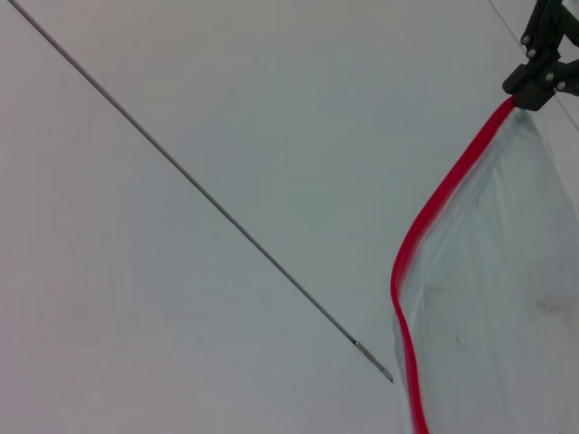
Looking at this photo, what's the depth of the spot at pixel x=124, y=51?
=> 36.7 cm
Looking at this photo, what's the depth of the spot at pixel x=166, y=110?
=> 37.6 cm
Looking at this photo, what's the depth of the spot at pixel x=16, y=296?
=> 31.1 cm
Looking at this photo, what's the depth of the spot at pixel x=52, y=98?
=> 34.1 cm
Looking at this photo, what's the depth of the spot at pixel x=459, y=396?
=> 47.8 cm
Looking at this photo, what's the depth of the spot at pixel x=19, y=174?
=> 32.4 cm
